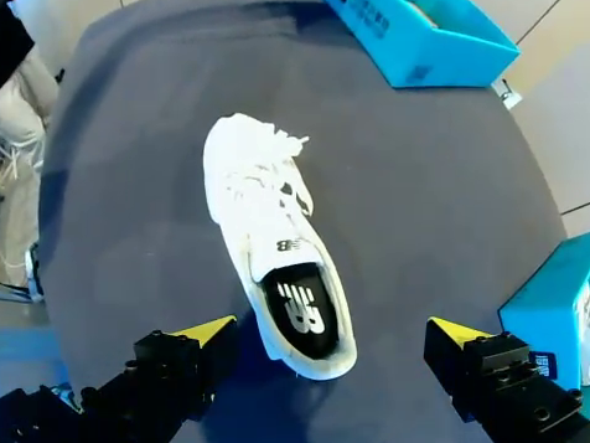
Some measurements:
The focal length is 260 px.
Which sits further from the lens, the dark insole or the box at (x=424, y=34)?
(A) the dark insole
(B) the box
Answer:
(B) the box
